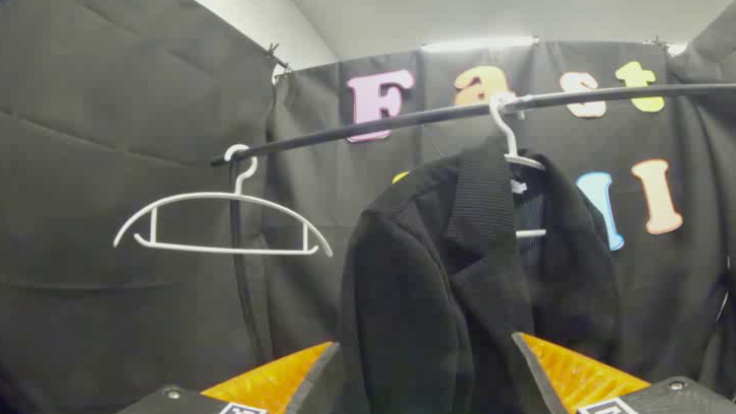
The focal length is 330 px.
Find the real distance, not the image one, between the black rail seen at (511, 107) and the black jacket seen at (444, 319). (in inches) 12.2 in
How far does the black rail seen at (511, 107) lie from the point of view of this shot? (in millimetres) 376 mm
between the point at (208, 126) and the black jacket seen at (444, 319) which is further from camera the point at (208, 126)
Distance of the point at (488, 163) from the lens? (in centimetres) 31.6 cm
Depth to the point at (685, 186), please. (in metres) 0.676 m
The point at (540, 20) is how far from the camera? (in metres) 1.839 m
